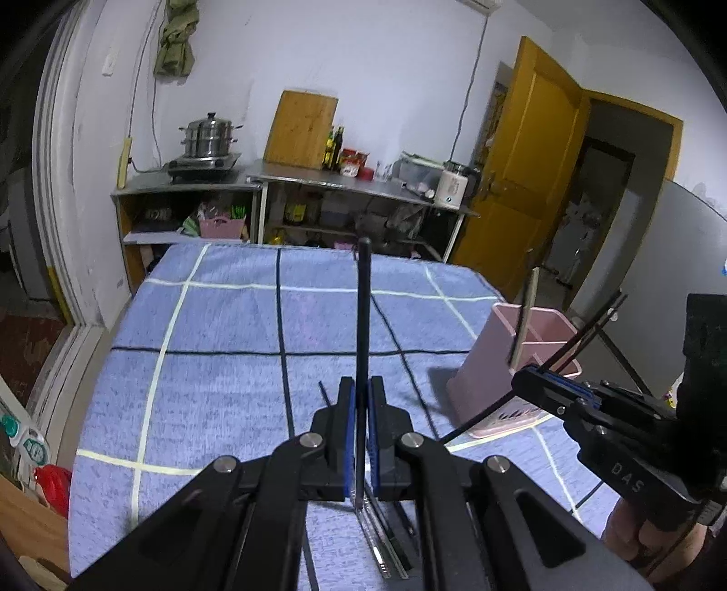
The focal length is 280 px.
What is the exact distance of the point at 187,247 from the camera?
491 mm

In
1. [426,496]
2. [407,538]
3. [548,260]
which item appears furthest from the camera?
[548,260]

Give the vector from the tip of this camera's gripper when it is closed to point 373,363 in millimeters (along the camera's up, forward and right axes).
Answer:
(-34, 242, 19)

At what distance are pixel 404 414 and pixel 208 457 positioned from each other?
22.9 centimetres

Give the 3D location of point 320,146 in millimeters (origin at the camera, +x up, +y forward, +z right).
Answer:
(895, 1310, -211)

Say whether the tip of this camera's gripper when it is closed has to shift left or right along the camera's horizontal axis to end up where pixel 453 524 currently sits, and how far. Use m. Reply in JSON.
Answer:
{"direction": "right", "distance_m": 0.021}

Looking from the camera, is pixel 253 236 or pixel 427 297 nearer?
pixel 427 297

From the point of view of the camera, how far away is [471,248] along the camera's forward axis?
5.337 ft

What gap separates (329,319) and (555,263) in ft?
12.698

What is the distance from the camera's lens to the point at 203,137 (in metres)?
0.922

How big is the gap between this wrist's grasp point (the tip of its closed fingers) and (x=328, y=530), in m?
0.174

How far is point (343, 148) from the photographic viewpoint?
1.407 metres

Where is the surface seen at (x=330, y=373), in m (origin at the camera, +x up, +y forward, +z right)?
(-0.076, 0.342, -0.036)

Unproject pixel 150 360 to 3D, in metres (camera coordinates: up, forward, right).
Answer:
(-0.061, 0.274, -0.260)

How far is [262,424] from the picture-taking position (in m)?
0.264

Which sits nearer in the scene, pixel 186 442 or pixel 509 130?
pixel 186 442

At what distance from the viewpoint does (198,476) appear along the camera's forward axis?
57mm

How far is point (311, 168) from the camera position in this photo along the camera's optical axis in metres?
1.366

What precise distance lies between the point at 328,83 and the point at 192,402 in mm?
1619

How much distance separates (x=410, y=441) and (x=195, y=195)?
56.00 inches

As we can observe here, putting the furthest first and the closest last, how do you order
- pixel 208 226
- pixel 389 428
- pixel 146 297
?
pixel 208 226 → pixel 146 297 → pixel 389 428

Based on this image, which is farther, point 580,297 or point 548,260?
point 548,260

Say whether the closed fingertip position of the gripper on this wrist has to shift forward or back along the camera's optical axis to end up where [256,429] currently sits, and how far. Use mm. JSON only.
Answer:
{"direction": "forward", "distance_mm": 127}

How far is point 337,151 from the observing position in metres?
1.369

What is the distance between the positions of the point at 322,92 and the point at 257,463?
1.675 m

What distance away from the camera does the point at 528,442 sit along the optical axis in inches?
12.05

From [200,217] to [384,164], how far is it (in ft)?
3.333
